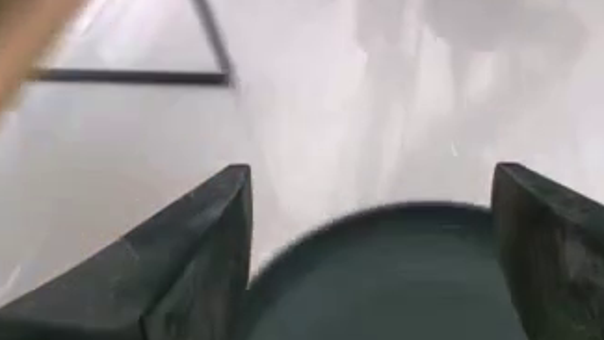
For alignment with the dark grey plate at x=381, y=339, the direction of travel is right.
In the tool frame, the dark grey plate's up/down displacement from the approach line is 5.5 inches down.
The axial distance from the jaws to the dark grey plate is 4.7 inches.
